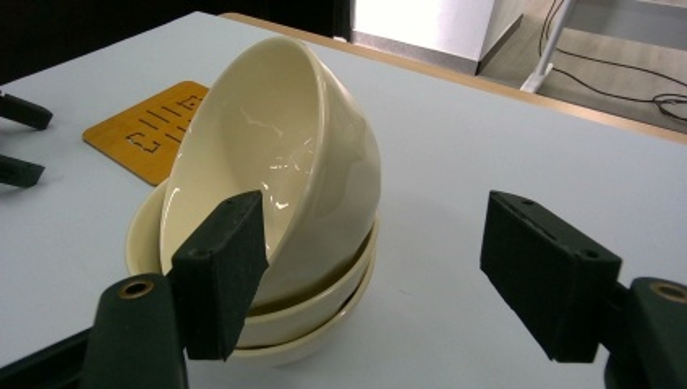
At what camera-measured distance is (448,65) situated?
1927mm

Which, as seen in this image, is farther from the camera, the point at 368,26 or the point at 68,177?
the point at 368,26

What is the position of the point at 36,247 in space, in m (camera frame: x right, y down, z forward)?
(-0.233, 0.040, 0.267)

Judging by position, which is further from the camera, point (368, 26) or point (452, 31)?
point (368, 26)

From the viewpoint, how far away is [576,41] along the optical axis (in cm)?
217.8

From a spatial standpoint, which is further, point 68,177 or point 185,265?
point 68,177

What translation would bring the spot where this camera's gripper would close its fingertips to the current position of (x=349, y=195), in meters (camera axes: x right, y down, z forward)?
(-0.006, -0.008, 0.014)

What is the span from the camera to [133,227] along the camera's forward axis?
166 mm

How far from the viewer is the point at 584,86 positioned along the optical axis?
1.795m

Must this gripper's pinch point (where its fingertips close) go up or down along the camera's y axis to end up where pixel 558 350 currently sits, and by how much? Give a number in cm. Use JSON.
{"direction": "down", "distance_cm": 2.4}

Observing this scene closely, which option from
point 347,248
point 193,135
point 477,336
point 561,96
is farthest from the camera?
point 561,96

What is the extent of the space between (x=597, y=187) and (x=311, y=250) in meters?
0.303

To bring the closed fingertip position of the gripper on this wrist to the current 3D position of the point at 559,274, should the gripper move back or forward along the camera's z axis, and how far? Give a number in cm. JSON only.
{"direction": "back", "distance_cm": 4.2}

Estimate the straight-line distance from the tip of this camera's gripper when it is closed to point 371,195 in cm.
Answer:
3.1

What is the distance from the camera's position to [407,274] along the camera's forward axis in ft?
0.817

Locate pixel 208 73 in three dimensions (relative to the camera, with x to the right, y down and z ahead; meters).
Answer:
(-0.176, -0.160, 0.461)

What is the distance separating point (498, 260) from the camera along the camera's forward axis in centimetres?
9.2

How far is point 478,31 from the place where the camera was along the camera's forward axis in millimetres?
1741

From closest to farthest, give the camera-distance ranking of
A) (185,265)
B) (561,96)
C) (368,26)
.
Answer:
(185,265), (561,96), (368,26)

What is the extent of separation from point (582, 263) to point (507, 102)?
0.392 metres

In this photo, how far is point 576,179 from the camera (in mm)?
318

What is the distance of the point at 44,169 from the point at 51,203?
0.119 feet

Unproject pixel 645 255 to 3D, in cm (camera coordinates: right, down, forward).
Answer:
(22.6, 4.5, 26.0)

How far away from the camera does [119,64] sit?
0.485 meters

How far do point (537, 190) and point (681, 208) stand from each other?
0.375 feet

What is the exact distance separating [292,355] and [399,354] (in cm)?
8.0

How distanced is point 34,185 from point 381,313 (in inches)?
12.81
